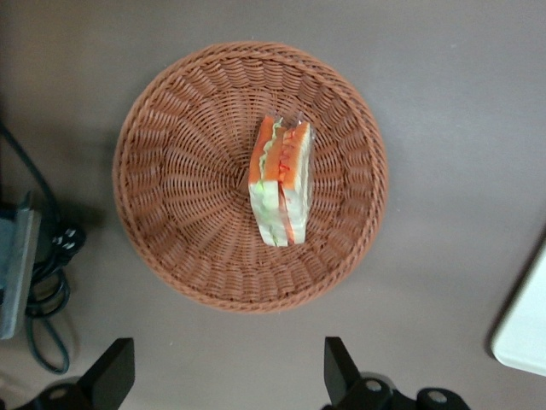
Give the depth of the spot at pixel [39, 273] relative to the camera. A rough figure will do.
403 mm.
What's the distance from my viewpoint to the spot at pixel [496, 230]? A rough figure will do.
426 mm.
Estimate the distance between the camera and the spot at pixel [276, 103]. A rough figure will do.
368 mm.
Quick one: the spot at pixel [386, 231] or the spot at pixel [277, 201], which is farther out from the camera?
The spot at pixel [386, 231].
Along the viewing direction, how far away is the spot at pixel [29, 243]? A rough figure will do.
339 mm.
